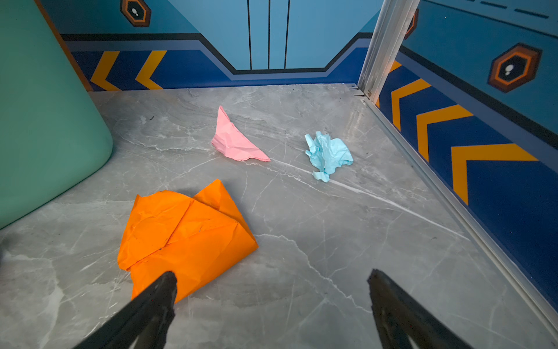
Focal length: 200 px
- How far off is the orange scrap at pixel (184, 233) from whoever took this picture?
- 6.6 in.
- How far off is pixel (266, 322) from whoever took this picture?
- 5.9 in.
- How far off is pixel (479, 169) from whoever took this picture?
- 10.4 in.
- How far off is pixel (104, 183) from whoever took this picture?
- 9.0 in.
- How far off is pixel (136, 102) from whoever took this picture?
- 13.6 in.
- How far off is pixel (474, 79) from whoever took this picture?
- 10.3 in.
